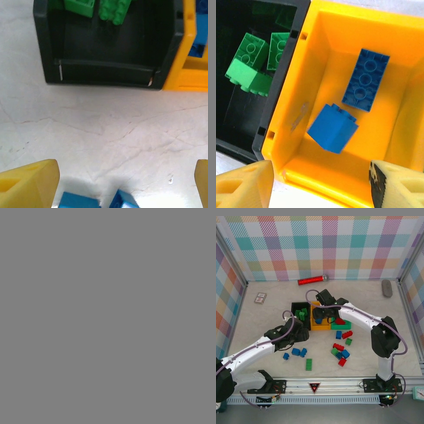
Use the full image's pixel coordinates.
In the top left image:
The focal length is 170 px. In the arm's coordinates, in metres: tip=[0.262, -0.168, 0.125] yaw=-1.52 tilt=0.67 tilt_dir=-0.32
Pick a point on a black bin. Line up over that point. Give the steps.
Black bin: pixel (107, 73)
Spot straight below the gripper: (101, 149)
Offset right in the image ≈ -0.001 m
Offset up in the image ≈ 0.076 m
Image right, in the arm's axes = (cos(yaw), sin(yaw)) = (cos(-1.52), sin(-1.52)) = (0.051, -0.999)
Image up, in the arm's axes = (-sin(yaw), cos(yaw)) = (0.999, 0.051)
Move = offset right * image right + offset up * image up = -0.001 * (0.051, -0.999) + 0.076 * (0.999, 0.051) = (0.076, 0.005) m
Target = tip + move = (0.262, -0.168) + (0.076, 0.005) = (0.338, -0.163) m
Distance to move = sqrt(0.076^2 + 0.005^2) = 0.076 m
Lined up before moving (within 0.02 m)? 0.076 >= 0.02, so no
